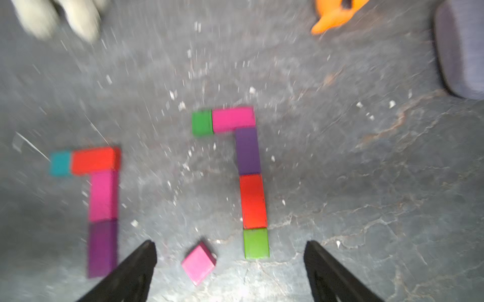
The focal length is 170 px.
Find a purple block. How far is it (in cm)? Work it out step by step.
Location: (246, 134)
Opposite edges: (236, 152), (258, 150)
Apparent size = √((258 - 236)² + (152 - 150)²) = 22 px
True size ≈ 3.0 cm
Depth = focal length × true size / apparent size = 170 × 3.0 / 22 = 23.2 cm
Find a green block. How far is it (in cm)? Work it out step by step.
Location: (256, 240)
Opposite edges: (244, 244), (268, 242)
Apparent size = √((268 - 244)² + (244 - 242)²) = 24 px
True size ≈ 2.9 cm
Depth = focal length × true size / apparent size = 170 × 2.9 / 24 = 20.5 cm
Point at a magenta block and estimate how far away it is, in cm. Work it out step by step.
Location: (199, 262)
Opposite edges: (189, 254), (208, 273)
Apparent size = √((208 - 189)² + (273 - 254)²) = 27 px
True size ≈ 3.1 cm
Depth = focal length × true size / apparent size = 170 × 3.1 / 27 = 19.5 cm
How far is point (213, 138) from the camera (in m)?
0.248
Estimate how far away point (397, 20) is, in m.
0.278
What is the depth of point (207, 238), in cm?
22.1
